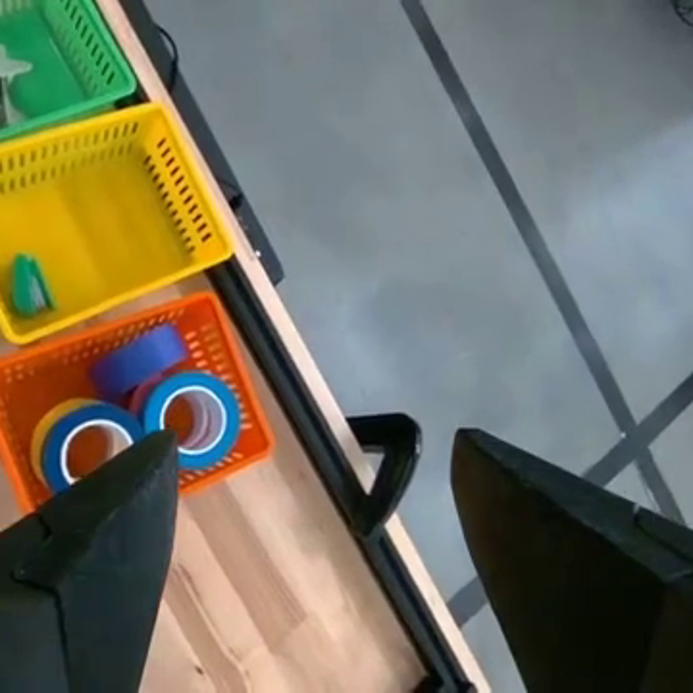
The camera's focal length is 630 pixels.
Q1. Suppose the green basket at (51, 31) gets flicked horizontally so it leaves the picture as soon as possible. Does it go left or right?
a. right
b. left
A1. b.

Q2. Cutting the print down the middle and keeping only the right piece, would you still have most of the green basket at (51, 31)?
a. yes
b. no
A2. b.

